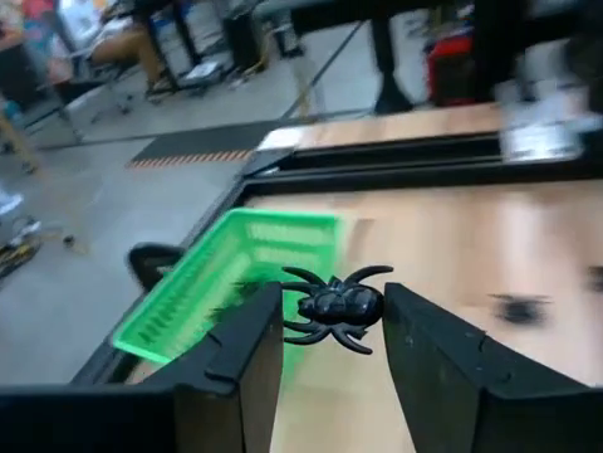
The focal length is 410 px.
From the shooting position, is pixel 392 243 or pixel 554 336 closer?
pixel 554 336

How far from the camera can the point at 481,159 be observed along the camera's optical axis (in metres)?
0.391

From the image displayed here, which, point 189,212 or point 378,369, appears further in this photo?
point 189,212

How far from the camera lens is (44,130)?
441.0cm

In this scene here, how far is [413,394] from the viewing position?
8.4 cm

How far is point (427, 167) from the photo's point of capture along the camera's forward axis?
406mm

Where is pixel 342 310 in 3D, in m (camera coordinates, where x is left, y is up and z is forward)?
(-0.010, -0.021, 0.104)

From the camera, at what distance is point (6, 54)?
11.501 feet

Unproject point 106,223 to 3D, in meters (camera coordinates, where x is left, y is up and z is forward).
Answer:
(1.186, 0.018, 2.451)

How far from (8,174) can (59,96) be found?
2.906 ft

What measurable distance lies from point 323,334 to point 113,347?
0.275 m

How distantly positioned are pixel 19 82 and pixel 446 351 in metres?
4.596

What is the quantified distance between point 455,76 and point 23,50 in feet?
11.848

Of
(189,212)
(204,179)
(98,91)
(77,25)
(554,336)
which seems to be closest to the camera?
(554,336)

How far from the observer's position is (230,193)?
0.474m

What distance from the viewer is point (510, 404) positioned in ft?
0.175

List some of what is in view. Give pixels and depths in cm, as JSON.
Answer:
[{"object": "green bin", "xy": [221, 302], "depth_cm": 34.5}, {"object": "black spider", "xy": [334, 306], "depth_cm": 10.4}]

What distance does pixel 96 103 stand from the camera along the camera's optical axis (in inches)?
190.30
